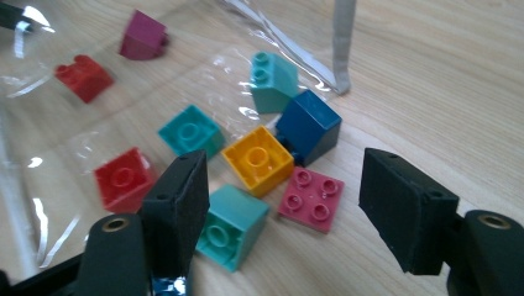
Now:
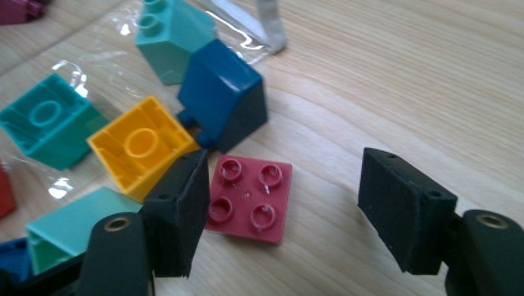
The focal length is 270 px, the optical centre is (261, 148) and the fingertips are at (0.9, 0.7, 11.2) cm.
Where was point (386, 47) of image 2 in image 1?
[426, 94]
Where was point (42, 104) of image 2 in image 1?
[185, 125]
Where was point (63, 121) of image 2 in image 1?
[202, 138]
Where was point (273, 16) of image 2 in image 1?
[344, 70]
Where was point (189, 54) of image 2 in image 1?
[288, 98]
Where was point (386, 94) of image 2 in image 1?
[425, 131]
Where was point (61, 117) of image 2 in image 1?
[199, 135]
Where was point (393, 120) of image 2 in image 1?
[430, 151]
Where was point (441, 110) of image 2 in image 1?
[468, 146]
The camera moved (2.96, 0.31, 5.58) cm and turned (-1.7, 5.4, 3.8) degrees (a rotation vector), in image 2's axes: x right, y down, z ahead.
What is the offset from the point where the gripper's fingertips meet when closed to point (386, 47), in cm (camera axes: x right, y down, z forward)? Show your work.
In image 1: (426, 94)
Lens distortion: small
With the camera's turn undone = (426, 94) rotated by (1.7, -5.4, -3.8) degrees = (390, 79)
Disparity in y = 79 - 47 = 32 px
Pixels from centre = 79 - 148 = -69 px
Depth = (focal length * move down - pixels from centre * move ahead) / disparity = (270 * 0.31 - (-69) * 5.58) / 32 = (83.7 - (-385.02)) / 32 = 468.72 / 32 = 14.6 cm
Right of the camera = (x - centre x) * depth / focal length = (386 - 261) * 14.6 / 270 = 6.8 cm
Down from the camera = (y - centre y) * depth / focal length = (47 - 148) * 14.6 / 270 = -5.5 cm
Offset = (right, down, depth) - fingertips = (6.8, -5.5, 14.6) - (0.9, 0.7, 11.2) = (5.9, -6.2, 3.4) cm
Between the fingers? no
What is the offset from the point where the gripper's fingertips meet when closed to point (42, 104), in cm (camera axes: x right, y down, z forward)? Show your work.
In image 1: (185, 125)
Lens distortion: small
With the camera's turn undone = (185, 125) rotated by (1.7, -5.4, -3.8) degrees = (155, 122)
Disparity in x = 155 - 42 = 113 px
Pixels from centre = 155 - 261 = -106 px
Depth = (focal length * move right - pixels from centre * move ahead) / disparity = (270 * 2.96 - (-106) * 5.58) / 113 = (799.2 - (-591.48)) / 113 = 1390.68 / 113 = 12.3 cm
Right of the camera = (x - centre x) * depth / focal length = (42 - 261) * 12.3 / 270 = -10.0 cm
Down from the camera = (y - centre y) * depth / focal length = (104 - 148) * 12.3 / 270 = -2.0 cm
Offset = (right, down, depth) - fingertips = (-10.0, -2.0, 12.3) - (0.9, 0.7, 11.2) = (-10.9, -2.7, 1.1) cm
Between the fingers? no
